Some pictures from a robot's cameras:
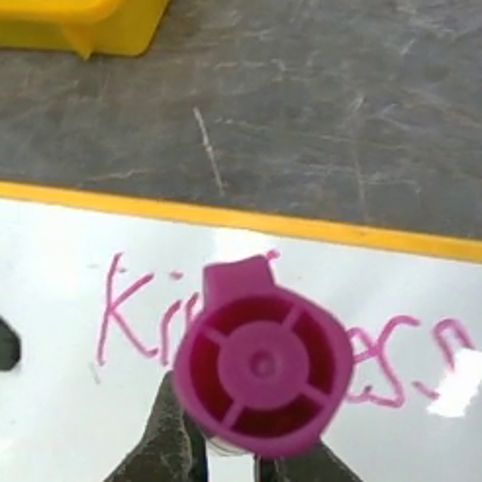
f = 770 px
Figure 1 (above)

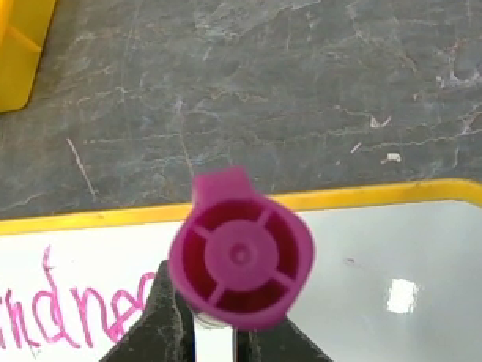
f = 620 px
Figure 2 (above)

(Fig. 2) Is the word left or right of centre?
left
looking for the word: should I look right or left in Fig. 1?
right
